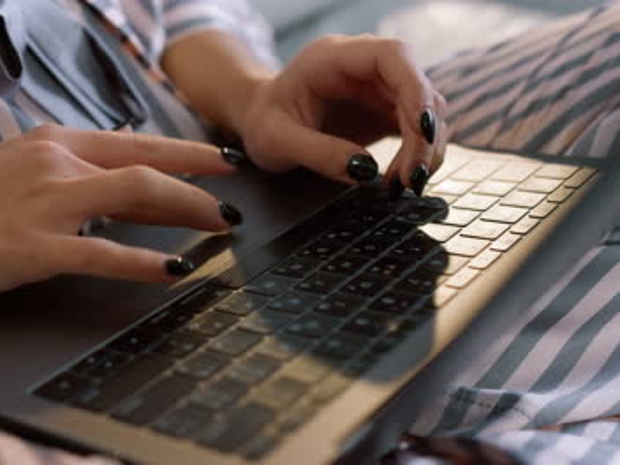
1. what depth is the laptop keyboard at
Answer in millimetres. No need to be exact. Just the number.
619
